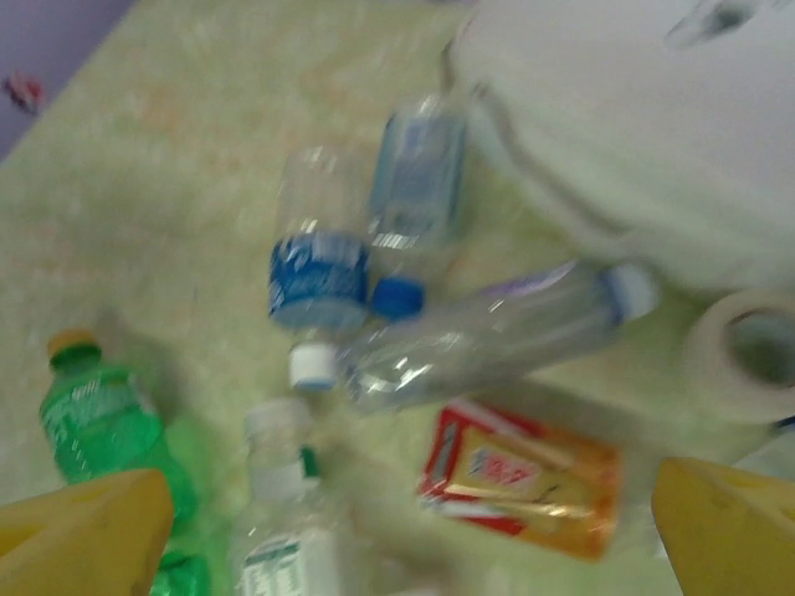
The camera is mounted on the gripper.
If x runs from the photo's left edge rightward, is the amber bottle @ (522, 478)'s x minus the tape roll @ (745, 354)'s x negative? yes
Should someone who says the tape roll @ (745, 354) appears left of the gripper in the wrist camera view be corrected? yes
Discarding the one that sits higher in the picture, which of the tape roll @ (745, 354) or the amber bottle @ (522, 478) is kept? the amber bottle
